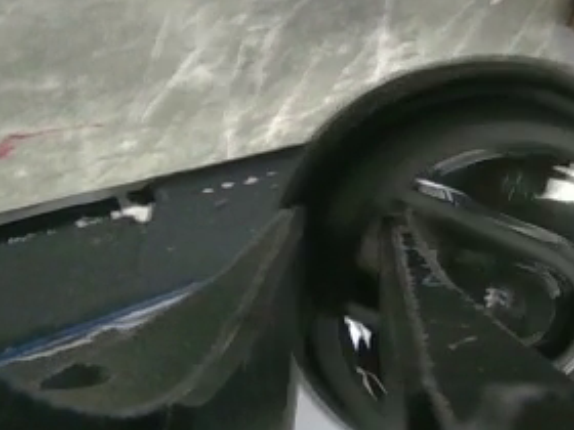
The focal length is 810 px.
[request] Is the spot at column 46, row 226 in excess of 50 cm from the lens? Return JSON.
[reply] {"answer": false}
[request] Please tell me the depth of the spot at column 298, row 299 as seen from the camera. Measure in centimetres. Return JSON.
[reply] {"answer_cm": 10.0}
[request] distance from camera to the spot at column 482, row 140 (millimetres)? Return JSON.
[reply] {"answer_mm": 143}
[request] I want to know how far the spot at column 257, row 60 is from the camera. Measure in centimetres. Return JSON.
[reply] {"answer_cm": 34.3}
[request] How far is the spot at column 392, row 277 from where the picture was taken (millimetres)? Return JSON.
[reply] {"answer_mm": 109}
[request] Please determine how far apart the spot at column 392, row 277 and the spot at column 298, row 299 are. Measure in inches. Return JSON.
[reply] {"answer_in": 0.6}
